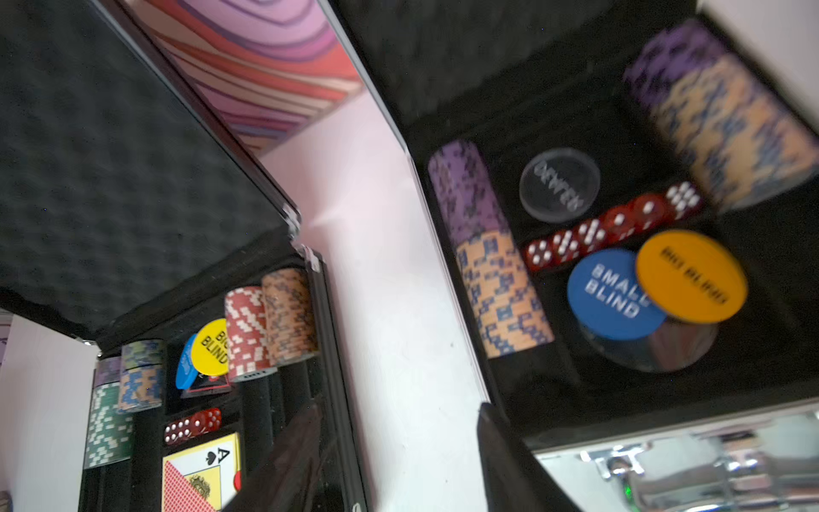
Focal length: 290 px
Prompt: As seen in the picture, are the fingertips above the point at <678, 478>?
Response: yes

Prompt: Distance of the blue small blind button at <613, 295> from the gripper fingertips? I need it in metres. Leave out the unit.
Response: 0.151

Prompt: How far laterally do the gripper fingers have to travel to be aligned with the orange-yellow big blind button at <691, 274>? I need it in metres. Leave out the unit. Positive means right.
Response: 0.162

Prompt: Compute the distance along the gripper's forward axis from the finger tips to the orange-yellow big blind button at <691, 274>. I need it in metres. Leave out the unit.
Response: 0.076

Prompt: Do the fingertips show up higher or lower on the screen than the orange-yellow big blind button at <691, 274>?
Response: lower

